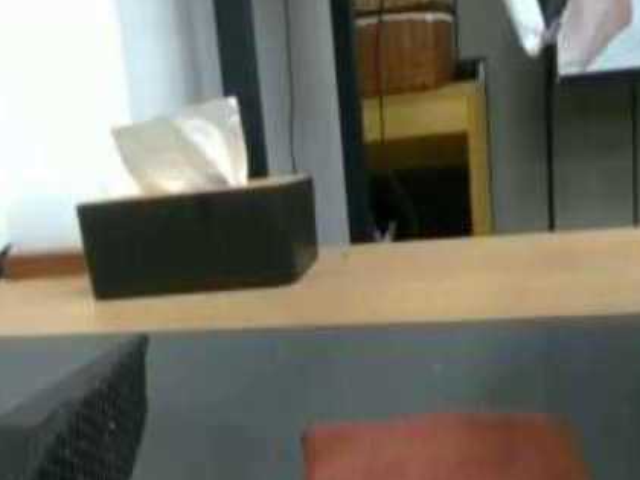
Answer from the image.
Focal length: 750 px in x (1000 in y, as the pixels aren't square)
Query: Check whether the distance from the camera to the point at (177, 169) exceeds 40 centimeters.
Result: Yes
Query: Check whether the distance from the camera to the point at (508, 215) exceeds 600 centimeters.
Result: No
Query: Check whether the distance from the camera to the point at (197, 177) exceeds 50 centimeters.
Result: Yes
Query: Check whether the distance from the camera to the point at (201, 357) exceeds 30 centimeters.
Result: Yes
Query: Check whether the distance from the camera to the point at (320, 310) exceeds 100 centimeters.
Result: No
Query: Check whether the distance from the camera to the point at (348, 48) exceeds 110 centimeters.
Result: Yes
